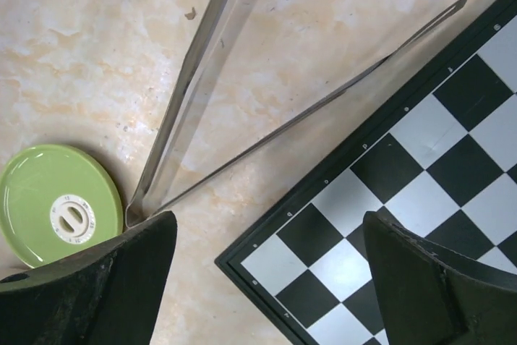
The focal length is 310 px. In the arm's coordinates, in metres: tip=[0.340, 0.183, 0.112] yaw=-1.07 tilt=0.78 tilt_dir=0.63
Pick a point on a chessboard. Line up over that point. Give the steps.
Chessboard: at (461, 160)
Going straight down, the gripper lands at: (285, 191)
Error right in the image ≈ 0.117 m
Error up in the image ≈ 0.025 m
Image right, in the arm's axes = (cos(yaw), sin(yaw)) = (cos(-1.07), sin(-1.07)) = (0.480, -0.877)
Image up, in the arm's axes = (-sin(yaw), cos(yaw)) = (0.877, 0.480)
Move = error right × image right + error up × image up = 0.117 × (0.480, -0.877) + 0.025 × (0.877, 0.480) = (0.078, -0.091) m
New position = tip + move = (0.340, 0.183) + (0.078, -0.091) = (0.418, 0.092) m
Length of the move = √(0.078² + (-0.091)²) = 0.120 m
Already lined up (within 0.02 m)? 0.120 ≥ 0.02, so no
